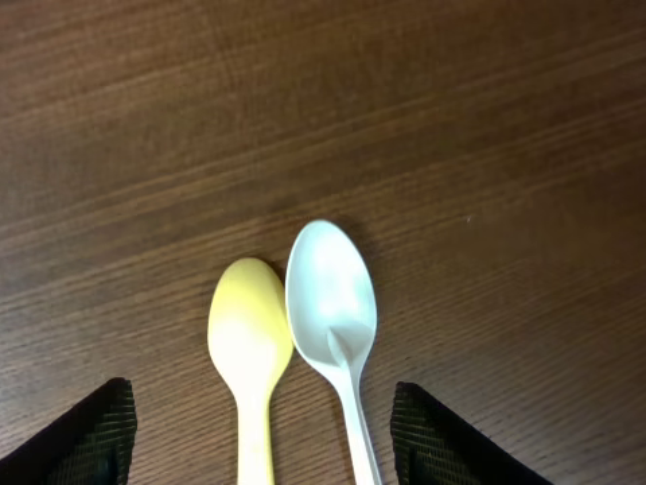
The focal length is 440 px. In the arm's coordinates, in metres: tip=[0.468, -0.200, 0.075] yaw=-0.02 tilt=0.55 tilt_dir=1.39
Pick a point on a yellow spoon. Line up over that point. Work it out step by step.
Yellow spoon: at (249, 341)
Spot straight below the gripper: (243, 353)
Error right in the picture ~ 0.002 m
Error up in the picture ~ 0.004 m
Picture right, in the arm's axes = (cos(yaw), sin(yaw)) = (cos(-0.02), sin(-0.02)) = (1.000, -0.020)
Picture up, in the arm's axes = (-sin(yaw), cos(yaw)) = (0.020, 1.000)
Move = error right * picture right + error up * picture up = 0.002 * (1.000, -0.020) + 0.004 * (0.020, 1.000) = (0.002, 0.004) m
Target = tip + move = (0.468, -0.200) + (0.002, 0.004) = (0.470, -0.196) m
Length of the move = sqrt(0.002**2 + 0.004**2) = 0.004 m
Lined up to begin with (within 0.02 m)? 0.004 < 0.02, so yes
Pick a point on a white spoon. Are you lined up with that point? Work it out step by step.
White spoon: at (330, 290)
Spot straight below the gripper: (243, 353)
Error right in the picture ~ 0.035 m
Error up in the picture ~ 0.025 m
Picture right, in the arm's axes = (cos(yaw), sin(yaw)) = (cos(-0.02), sin(-0.02)) = (1.000, -0.020)
Picture up, in the arm's axes = (-sin(yaw), cos(yaw)) = (0.020, 1.000)
Move = error right * picture right + error up * picture up = 0.035 * (1.000, -0.020) + 0.025 * (0.020, 1.000) = (0.036, 0.024) m
Target = tip + move = (0.468, -0.200) + (0.036, 0.024) = (0.504, -0.176) m
Length of the move = sqrt(0.036**2 + 0.024**2) = 0.043 m
Lined up (within 0.02 m)? 0.043 >= 0.02, so no
